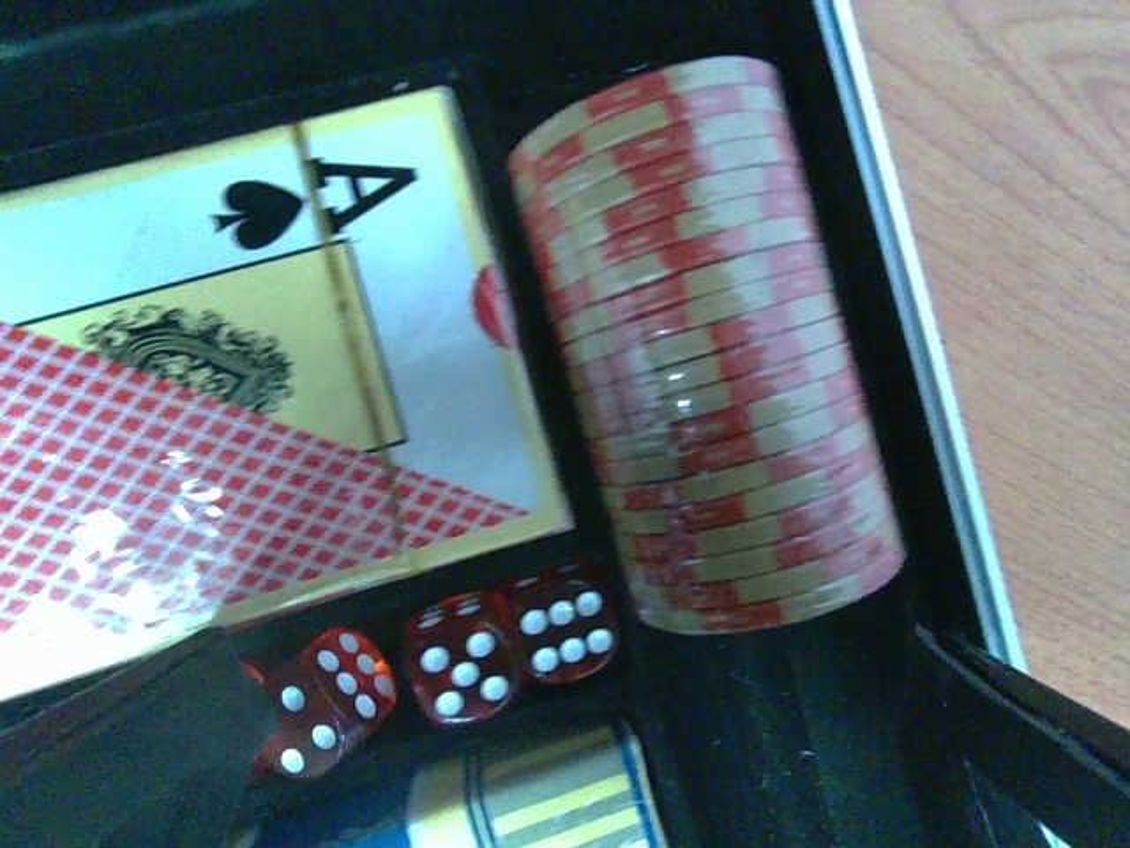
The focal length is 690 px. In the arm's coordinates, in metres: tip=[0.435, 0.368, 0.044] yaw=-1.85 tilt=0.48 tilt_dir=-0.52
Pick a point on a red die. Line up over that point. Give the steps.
Red die: at (461, 658)
Spot straight below the gripper: (567, 650)
Error right in the image ~ -0.015 m
Error up in the image ~ -0.001 m
Image right, in the arm's axes = (cos(yaw), sin(yaw)) = (cos(-1.85), sin(-1.85)) = (-0.276, -0.961)
Image up, in the arm's axes = (-sin(yaw), cos(yaw)) = (0.961, -0.276)
Move = error right * image right + error up * image up = -0.015 * (-0.276, -0.961) + (-0.001) * (0.961, -0.276) = (0.003, 0.015) m
New position = tip + move = (0.435, 0.368) + (0.003, 0.015) = (0.438, 0.383) m
Length of the move = sqrt(0.003**2 + 0.015**2) = 0.015 m
Lined up before the move (within 0.02 m)? 0.015 < 0.02, so yes
